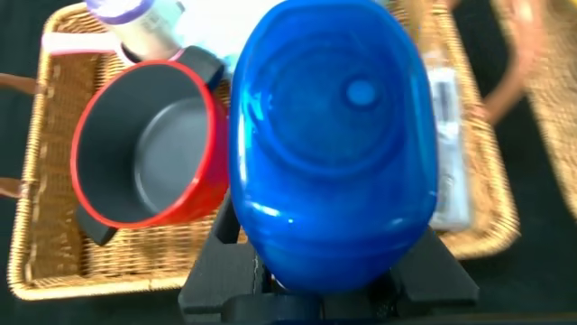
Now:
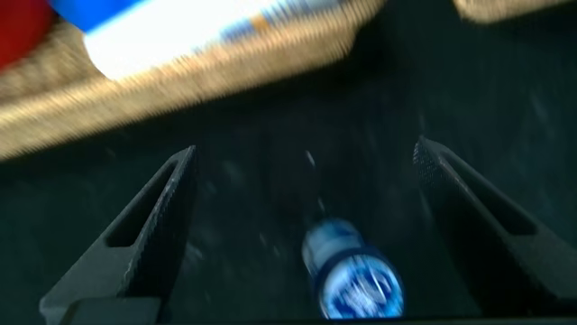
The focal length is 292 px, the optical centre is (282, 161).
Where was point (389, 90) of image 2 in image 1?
[505, 289]
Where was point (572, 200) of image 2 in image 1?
out of view
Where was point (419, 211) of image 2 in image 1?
out of view
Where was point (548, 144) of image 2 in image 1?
out of view
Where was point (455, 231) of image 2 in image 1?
on the gripper
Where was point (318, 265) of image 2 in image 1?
out of view
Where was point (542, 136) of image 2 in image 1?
out of view
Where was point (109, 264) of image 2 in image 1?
on the gripper
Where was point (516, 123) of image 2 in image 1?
out of view
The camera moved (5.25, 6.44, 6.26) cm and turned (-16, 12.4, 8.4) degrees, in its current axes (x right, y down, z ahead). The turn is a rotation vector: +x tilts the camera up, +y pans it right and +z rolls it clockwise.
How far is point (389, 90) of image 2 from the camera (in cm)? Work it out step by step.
Same point in image 1: (505, 289)
Lens distortion: small
Corrected for the turn = (505, 289) rotated by (16, -12.4, -8.4) degrees = (416, 168)
Shift in y = 168 - 90 = 78 px
Pixels from centre = 168 - 161 = 7 px
Depth = (focal length * move down - pixels from centre * move ahead) / shift = (292 * 6.44 - 7 * 6.26) / 78 = (1880.48 - 43.82) / 78 = 1836.66 / 78 = 23.5 cm
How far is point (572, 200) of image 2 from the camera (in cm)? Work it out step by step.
Same point in image 1: out of view, so can't triangulate
Estimated depth ≈ 23.5 cm
